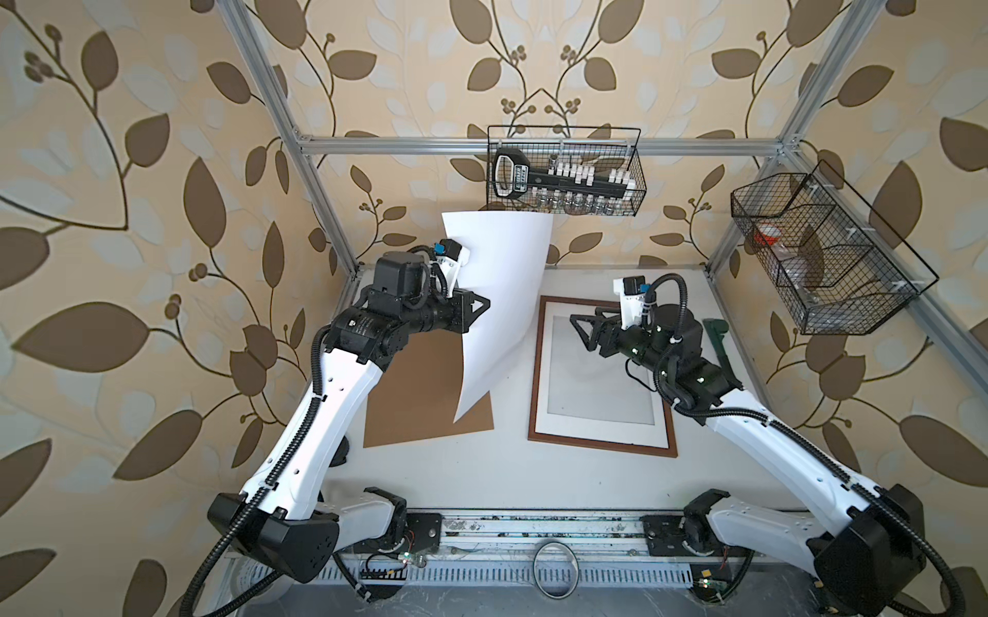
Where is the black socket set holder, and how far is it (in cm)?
(513, 175), 86.2 cm
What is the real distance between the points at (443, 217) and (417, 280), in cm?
16.9
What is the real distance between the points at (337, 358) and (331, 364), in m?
0.011
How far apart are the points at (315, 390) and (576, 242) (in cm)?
93.1
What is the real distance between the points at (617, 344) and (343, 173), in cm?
83.6
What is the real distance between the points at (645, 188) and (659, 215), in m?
0.302
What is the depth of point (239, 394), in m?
0.764
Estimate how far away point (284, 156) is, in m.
0.924
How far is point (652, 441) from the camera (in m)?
0.869
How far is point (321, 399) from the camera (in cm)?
43.0
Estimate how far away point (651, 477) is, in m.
0.865
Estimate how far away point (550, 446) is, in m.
0.870
